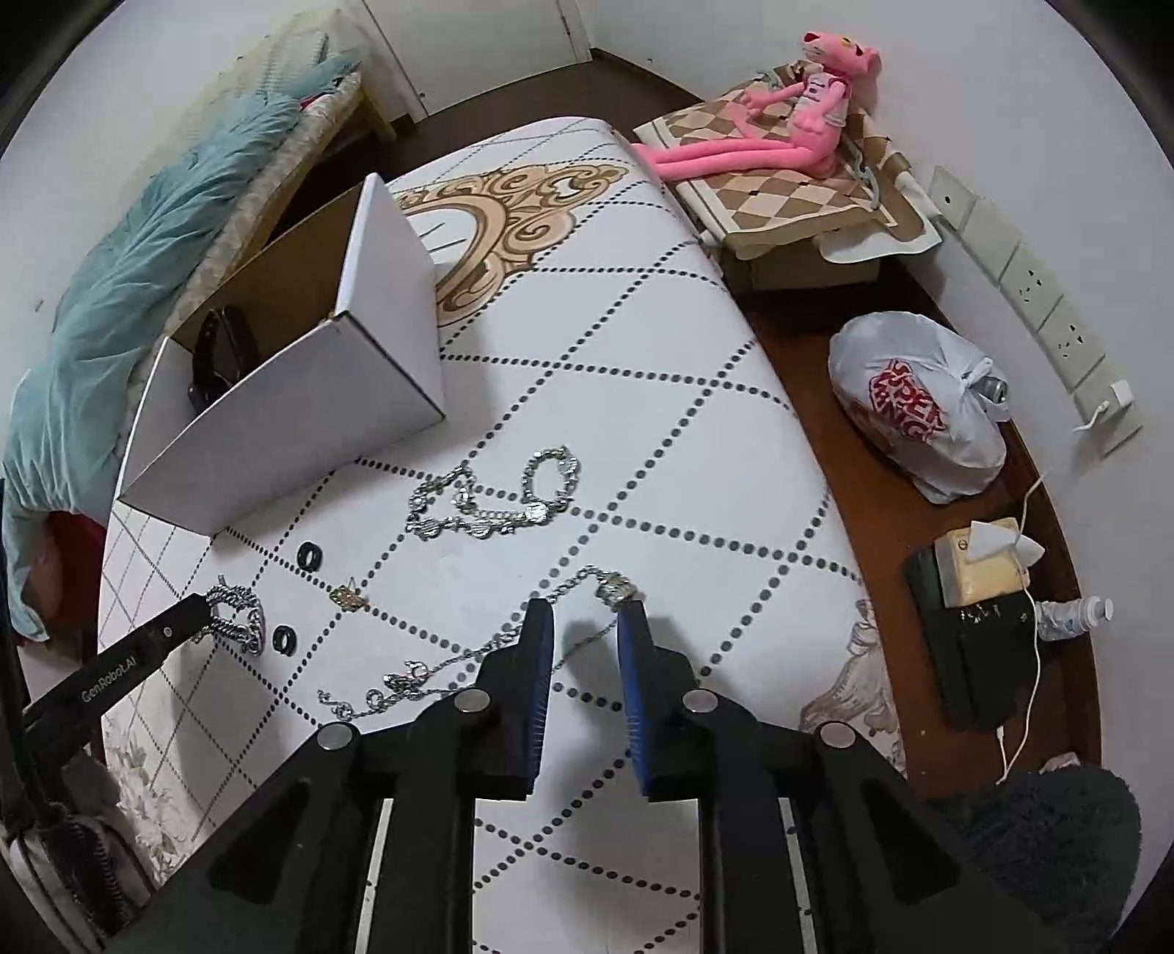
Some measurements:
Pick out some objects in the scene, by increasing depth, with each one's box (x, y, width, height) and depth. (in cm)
- white cardboard box: [118, 174, 326, 361]; 11.8 cm
- silver chain necklace: [318, 565, 320, 157]; 14.1 cm
- silver chain necklace: [405, 446, 175, 95]; 16.1 cm
- small gold brooch: [327, 578, 43, 35]; 16.3 cm
- black ring: [272, 625, 24, 32]; 16.5 cm
- silver chain necklace: [193, 575, 73, 80]; 17.0 cm
- black ring: [297, 541, 26, 31]; 17.6 cm
- white plastic bag: [829, 312, 181, 191]; 39.4 cm

